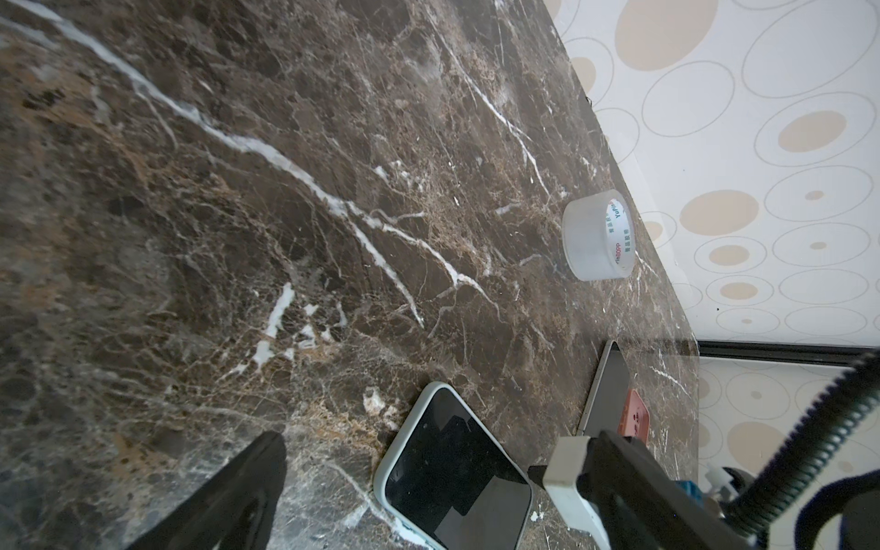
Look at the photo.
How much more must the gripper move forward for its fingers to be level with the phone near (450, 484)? around 2.5 in
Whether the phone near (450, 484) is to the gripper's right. yes
